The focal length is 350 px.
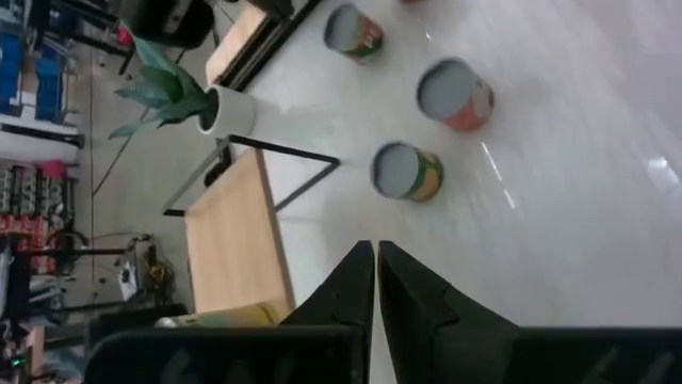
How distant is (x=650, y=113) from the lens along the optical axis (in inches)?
11.05

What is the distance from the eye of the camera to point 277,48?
2.127ft

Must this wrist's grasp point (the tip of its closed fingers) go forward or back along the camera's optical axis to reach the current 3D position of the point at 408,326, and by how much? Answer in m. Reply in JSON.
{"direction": "back", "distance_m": 0.039}

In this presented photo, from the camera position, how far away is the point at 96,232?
4.153m

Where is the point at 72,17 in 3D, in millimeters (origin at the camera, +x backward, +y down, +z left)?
(-3351, -1743, 2661)

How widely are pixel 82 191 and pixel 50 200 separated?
1.661ft

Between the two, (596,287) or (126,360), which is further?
(596,287)

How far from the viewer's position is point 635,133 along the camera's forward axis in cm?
28.6

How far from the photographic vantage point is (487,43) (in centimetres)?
38.1

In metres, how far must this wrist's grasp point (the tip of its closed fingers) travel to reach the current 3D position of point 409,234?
0.323

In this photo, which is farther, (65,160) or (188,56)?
(65,160)

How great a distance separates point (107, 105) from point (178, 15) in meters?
5.075

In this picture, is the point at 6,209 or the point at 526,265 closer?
the point at 526,265

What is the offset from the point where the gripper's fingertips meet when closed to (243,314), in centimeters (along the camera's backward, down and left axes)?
(-22.1, 9.5, 10.7)

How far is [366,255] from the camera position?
0.300 ft

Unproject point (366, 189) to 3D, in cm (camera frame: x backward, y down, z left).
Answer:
(-47.6, -0.8, -3.0)

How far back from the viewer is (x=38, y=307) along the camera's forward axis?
247.9cm

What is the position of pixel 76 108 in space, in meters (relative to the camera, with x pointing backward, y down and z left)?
(-4.430, -1.130, 3.478)

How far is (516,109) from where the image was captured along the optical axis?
1.160ft

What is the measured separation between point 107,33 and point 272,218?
4221mm

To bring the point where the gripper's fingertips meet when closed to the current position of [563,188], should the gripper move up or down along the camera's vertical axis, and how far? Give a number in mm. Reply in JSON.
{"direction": "up", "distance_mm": 26}

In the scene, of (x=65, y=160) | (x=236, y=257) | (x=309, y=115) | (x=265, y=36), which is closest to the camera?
(x=236, y=257)

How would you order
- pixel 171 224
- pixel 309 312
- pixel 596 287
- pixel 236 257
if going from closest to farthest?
pixel 309 312 < pixel 596 287 < pixel 236 257 < pixel 171 224

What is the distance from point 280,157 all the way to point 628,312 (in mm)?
504

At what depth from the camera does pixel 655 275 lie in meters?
0.270

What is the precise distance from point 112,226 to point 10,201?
1.265 meters

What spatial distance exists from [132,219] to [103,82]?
226.0cm
